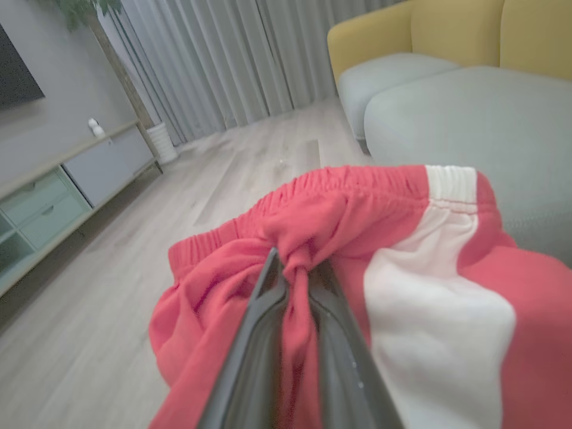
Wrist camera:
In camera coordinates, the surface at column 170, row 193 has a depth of 2.24m.
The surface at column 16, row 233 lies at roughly 1.46m from the camera.
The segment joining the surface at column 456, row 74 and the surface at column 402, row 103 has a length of 0.32m.
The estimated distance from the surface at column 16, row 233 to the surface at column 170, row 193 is 0.95m.
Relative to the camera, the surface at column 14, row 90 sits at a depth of 1.87m.
